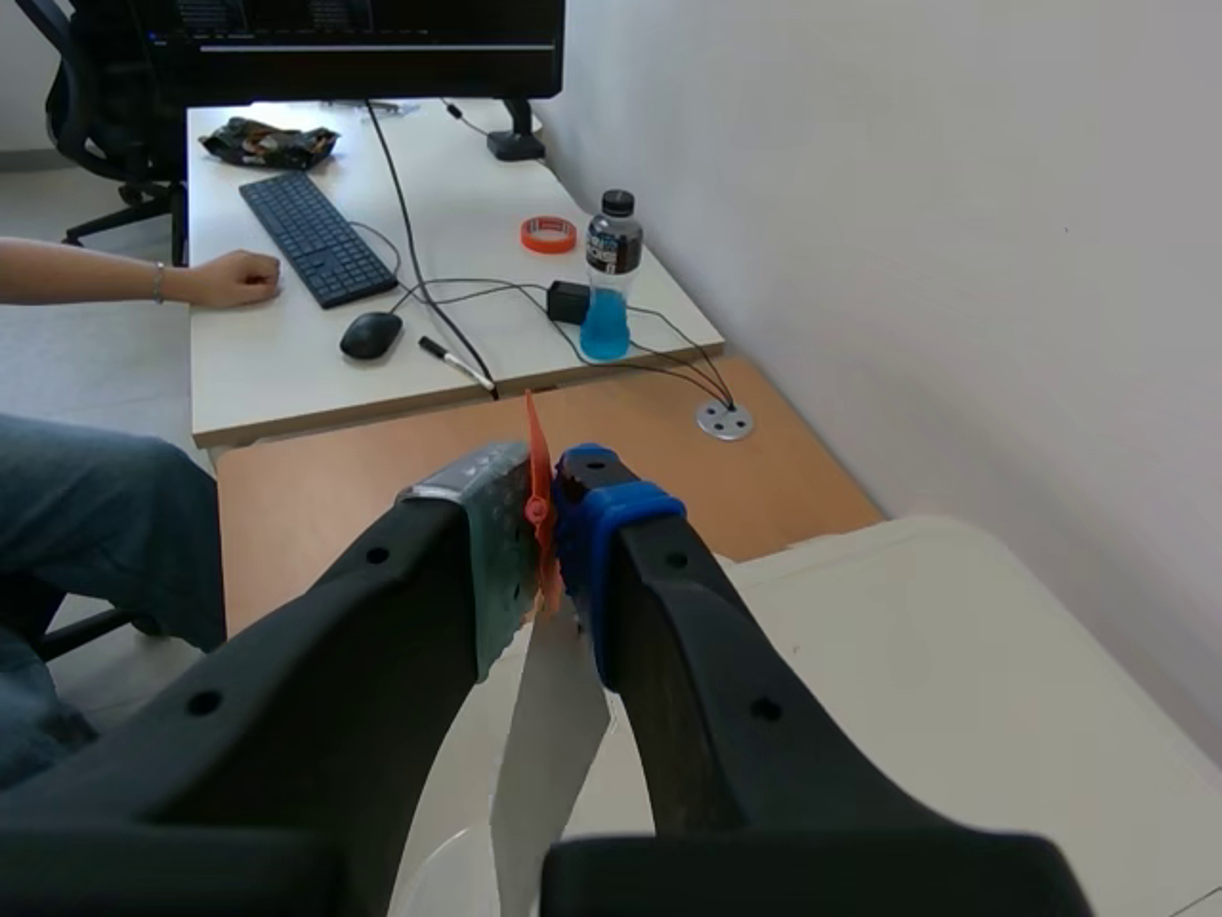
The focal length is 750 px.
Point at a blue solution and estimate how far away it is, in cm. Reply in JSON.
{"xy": [604, 329], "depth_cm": 99.8}
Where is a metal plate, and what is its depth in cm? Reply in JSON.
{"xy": [718, 421], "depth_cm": 95.4}
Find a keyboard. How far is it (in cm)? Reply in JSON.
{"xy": [325, 249], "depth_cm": 111.4}
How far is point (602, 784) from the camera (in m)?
0.399
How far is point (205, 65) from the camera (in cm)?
104.8
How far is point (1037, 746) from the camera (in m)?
0.438
